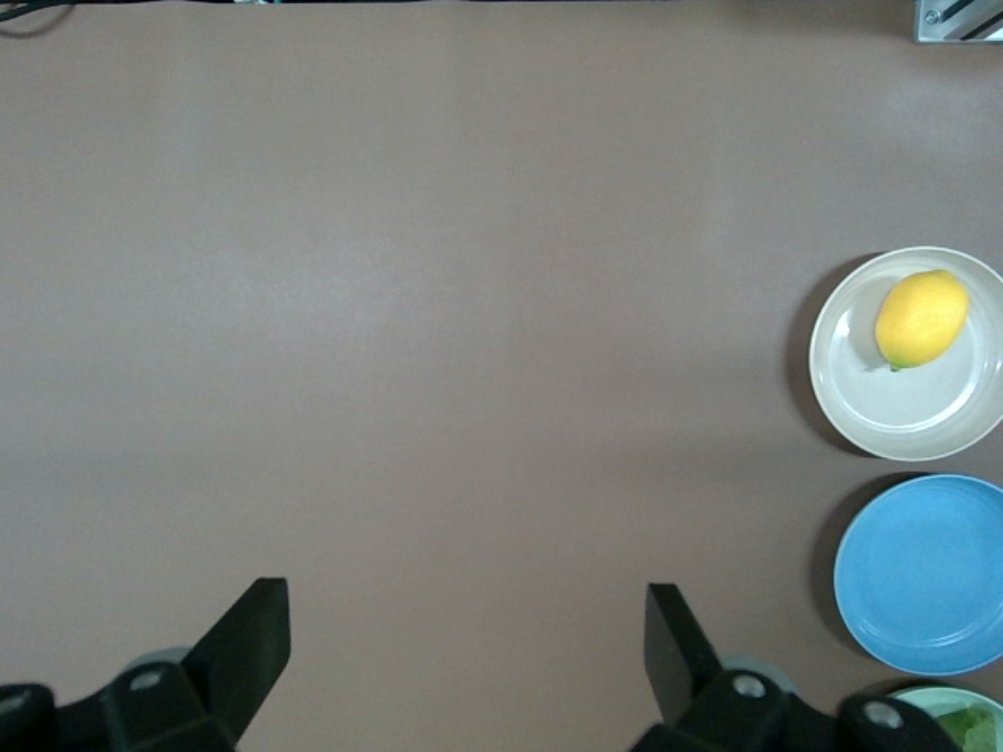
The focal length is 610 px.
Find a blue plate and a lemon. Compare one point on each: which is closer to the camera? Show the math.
Blue plate: at (920, 555), depth ≈ 58.7 cm
Lemon: at (925, 312), depth ≈ 51.1 cm
Comparison: 51.1 < 58.7
Answer: lemon
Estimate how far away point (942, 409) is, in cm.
57.0
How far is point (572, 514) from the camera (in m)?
0.60
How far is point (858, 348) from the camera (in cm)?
56.8
